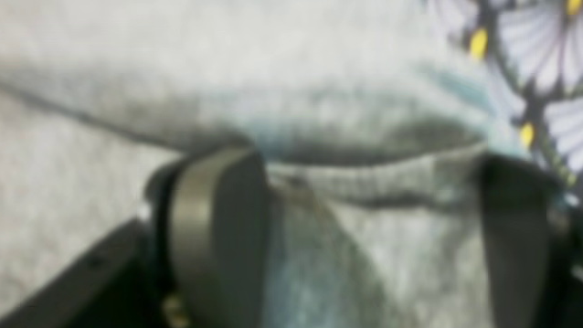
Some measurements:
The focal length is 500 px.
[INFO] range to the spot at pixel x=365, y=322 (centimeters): 11
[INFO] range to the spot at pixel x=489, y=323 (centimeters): 10
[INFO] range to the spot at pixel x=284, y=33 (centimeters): 13
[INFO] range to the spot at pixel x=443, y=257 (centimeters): 11
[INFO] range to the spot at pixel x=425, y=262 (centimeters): 11
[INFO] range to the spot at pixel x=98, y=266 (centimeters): 8
